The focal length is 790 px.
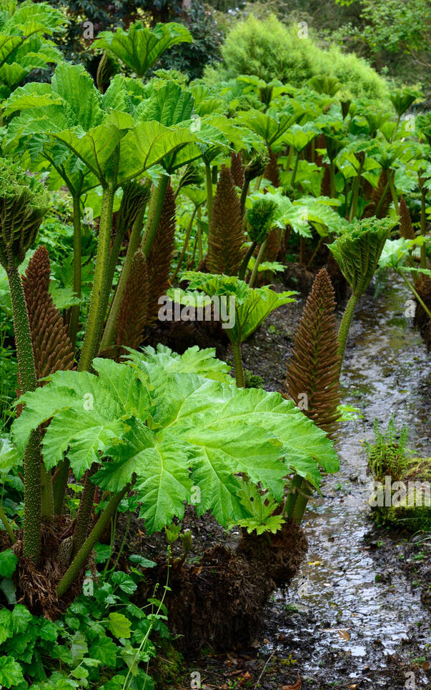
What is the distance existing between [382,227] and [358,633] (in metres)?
1.58

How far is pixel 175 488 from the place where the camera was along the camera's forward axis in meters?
1.87

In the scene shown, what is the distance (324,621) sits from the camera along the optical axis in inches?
126

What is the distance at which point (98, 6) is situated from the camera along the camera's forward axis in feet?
50.2

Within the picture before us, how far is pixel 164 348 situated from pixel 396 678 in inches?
57.9

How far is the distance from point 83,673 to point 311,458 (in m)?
0.93

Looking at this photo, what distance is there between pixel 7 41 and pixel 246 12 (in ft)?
66.5

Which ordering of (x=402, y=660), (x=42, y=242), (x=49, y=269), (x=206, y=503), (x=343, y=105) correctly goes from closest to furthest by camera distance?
(x=206, y=503), (x=49, y=269), (x=402, y=660), (x=42, y=242), (x=343, y=105)

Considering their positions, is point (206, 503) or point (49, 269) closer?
point (206, 503)

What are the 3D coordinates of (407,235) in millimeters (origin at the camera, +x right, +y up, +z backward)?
(1533, 879, -6389)

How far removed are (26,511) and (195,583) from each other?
848 millimetres

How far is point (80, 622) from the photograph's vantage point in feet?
7.97

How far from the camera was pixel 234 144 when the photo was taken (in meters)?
3.91

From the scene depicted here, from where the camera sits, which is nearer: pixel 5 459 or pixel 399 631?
pixel 5 459

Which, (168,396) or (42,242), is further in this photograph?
(42,242)

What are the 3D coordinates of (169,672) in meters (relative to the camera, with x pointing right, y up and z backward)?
(-0.15, -1.11, -2.68)

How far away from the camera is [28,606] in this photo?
2.33m

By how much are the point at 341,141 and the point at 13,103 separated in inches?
208

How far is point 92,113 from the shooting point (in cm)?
234

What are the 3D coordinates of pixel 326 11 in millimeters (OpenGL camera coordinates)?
(3568, 10775, -25628)

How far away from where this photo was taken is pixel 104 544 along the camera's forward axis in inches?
109

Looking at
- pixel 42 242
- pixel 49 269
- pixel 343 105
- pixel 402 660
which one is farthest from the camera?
pixel 343 105

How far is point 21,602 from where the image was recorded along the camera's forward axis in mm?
2321
